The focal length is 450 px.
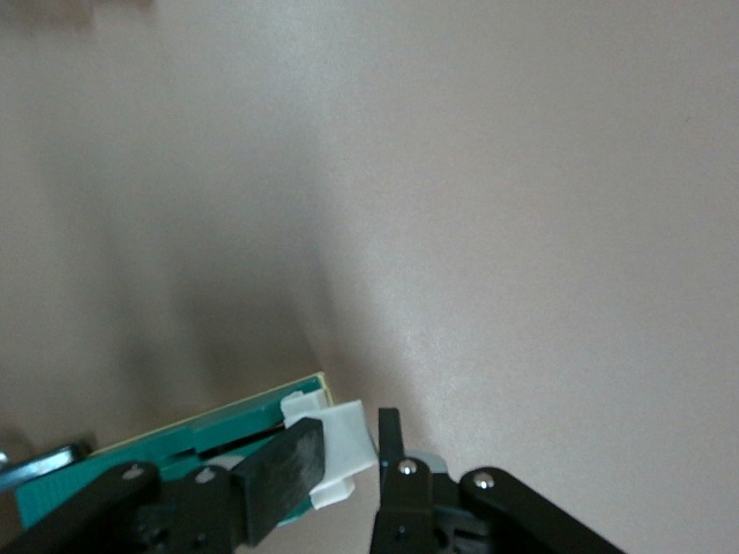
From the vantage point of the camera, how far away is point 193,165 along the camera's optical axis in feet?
0.692

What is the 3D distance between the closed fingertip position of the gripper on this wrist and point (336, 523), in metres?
0.059

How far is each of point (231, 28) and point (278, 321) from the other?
5.81 inches

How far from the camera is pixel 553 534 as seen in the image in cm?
9.0

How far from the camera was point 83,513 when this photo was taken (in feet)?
0.323

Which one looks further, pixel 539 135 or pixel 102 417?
pixel 539 135

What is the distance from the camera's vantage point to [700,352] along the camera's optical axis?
216 mm

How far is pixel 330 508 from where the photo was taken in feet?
0.648

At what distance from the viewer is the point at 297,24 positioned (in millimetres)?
223

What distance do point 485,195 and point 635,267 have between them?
0.082 m

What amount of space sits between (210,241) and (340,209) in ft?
0.203

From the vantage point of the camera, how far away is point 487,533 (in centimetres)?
10.2

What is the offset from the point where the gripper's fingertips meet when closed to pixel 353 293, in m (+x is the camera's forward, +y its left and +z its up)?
(0.045, -0.002, 0.053)

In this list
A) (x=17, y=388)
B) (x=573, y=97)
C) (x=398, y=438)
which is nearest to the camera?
(x=398, y=438)

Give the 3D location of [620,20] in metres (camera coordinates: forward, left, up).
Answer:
(0.235, -0.132, 0.137)

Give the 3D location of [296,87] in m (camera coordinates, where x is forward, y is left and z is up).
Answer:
(0.219, 0.038, 0.094)

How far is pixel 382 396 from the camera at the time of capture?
0.670 feet

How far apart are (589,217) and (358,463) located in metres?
0.162

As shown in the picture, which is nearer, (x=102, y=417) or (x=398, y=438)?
(x=398, y=438)

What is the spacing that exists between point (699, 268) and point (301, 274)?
19.6 cm

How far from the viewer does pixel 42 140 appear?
8.17 inches

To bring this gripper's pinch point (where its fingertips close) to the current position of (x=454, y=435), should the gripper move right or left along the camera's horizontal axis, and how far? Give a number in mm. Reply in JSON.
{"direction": "right", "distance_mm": 48}

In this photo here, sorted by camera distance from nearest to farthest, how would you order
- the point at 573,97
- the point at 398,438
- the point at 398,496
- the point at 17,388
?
the point at 398,496, the point at 398,438, the point at 17,388, the point at 573,97

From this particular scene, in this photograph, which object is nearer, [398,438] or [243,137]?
[398,438]

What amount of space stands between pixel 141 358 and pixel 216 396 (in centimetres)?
3.8

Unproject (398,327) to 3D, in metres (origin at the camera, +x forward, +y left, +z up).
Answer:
(0.208, -0.012, -0.022)

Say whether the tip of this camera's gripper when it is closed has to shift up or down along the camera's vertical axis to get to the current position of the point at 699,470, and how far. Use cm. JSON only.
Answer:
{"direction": "down", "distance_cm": 3.1}
